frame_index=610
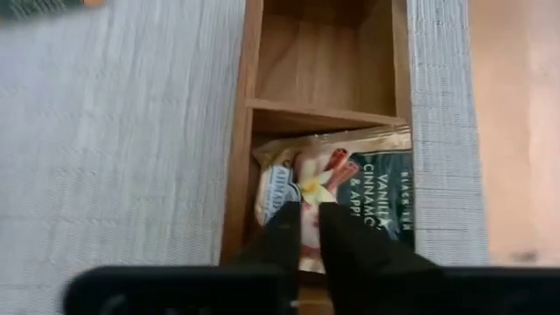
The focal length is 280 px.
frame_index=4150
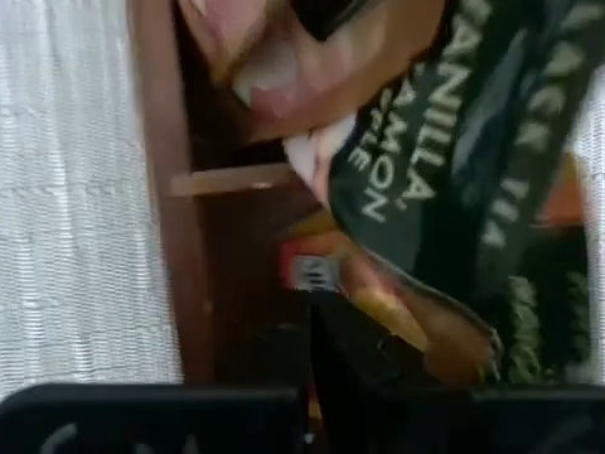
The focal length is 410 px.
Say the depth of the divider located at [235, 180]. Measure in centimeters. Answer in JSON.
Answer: {"value_cm": 8.7}
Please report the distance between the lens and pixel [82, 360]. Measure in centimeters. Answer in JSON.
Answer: {"value_cm": 11.5}
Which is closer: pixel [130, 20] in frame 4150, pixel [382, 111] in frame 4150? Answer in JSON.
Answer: {"value": "pixel [382, 111] in frame 4150"}
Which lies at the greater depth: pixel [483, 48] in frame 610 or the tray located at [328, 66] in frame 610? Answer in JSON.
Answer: {"value": "pixel [483, 48] in frame 610"}
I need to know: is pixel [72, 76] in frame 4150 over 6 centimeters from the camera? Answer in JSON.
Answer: {"value": true}
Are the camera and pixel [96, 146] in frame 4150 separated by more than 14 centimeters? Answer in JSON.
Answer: {"value": false}
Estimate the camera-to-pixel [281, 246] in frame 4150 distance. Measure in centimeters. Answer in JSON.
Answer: {"value_cm": 11.4}
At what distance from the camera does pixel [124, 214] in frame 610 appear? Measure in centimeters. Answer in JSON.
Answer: {"value_cm": 14.1}
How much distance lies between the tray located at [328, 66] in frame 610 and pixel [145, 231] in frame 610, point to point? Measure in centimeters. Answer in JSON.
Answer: {"value_cm": 13.6}
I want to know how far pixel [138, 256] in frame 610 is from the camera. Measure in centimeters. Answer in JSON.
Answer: {"value_cm": 13.8}
